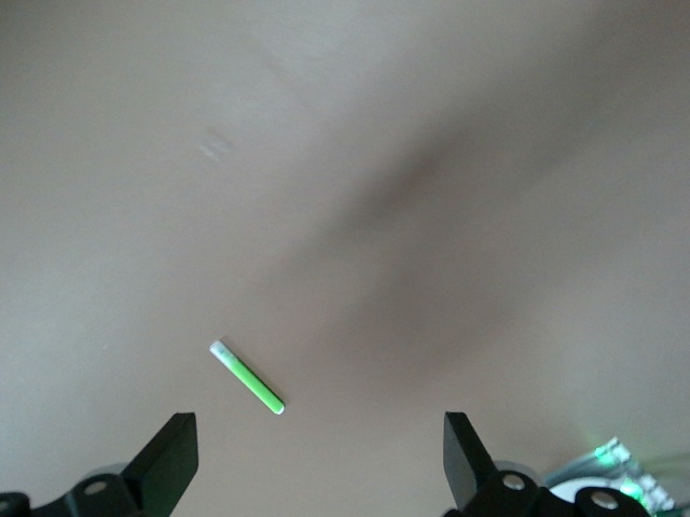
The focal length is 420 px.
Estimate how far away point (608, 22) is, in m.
0.370
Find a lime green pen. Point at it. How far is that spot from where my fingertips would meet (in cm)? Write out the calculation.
Where the fingertips would meet: at (322, 421), depth: about 16.4 cm
Lime green pen: at (248, 378), depth: about 53.7 cm
Forward = object depth - fingertip depth = 53.7 - 16.4 = 37.3 cm
Right of the fingertips: about -11.8 cm
Down from the fingertips: about 8.7 cm
Distance = sqrt(forward^2 + right^2 + down^2) = sqrt(37.3^2 + (-11.8)^2 + 8.7^2) = 40.1 cm
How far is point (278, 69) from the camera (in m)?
0.392
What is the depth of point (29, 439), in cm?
59.9
